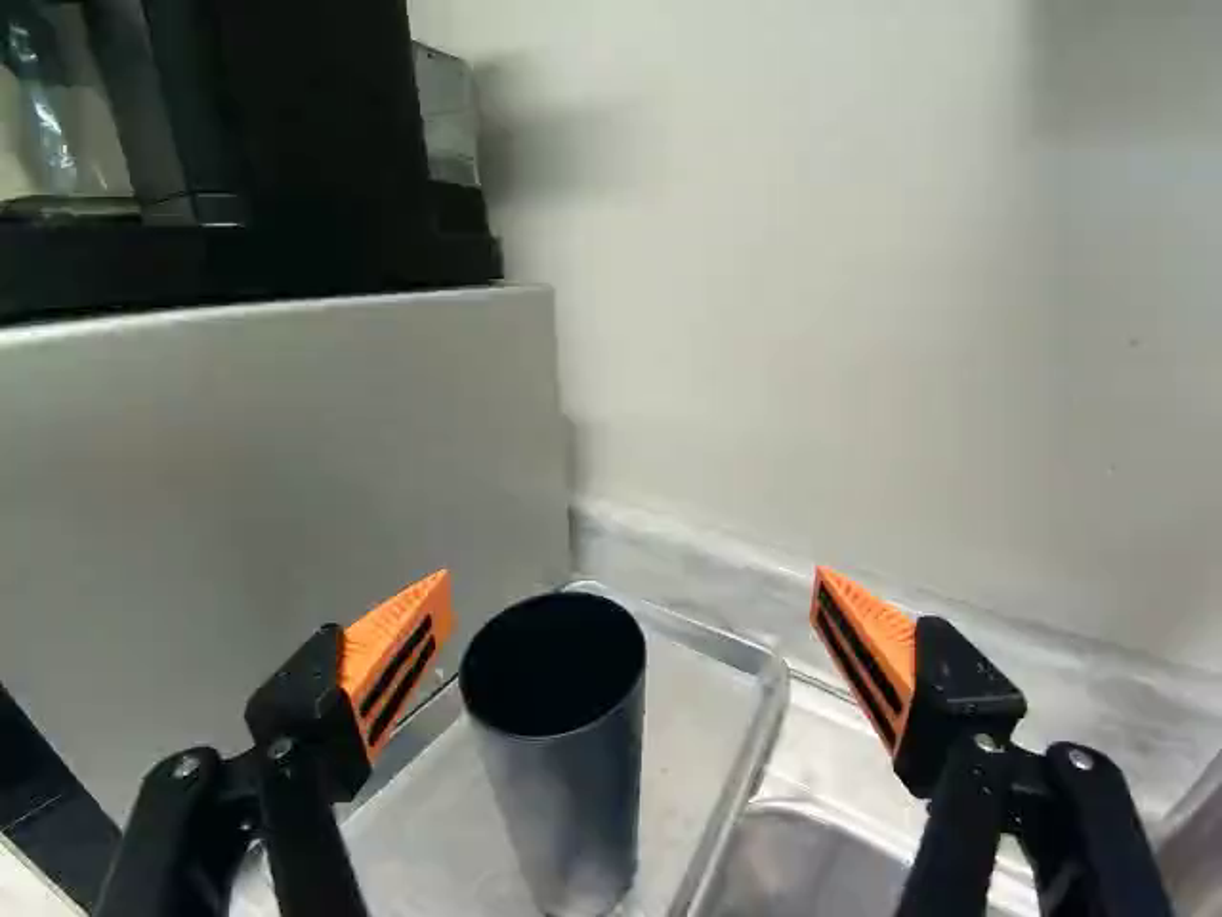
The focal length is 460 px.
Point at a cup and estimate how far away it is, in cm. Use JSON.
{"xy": [556, 774], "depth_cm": 19.4}
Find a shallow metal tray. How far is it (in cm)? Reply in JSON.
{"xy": [697, 717], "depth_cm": 37.6}
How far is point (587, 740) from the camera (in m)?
0.19
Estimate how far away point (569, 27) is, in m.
0.36
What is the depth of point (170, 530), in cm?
19.9
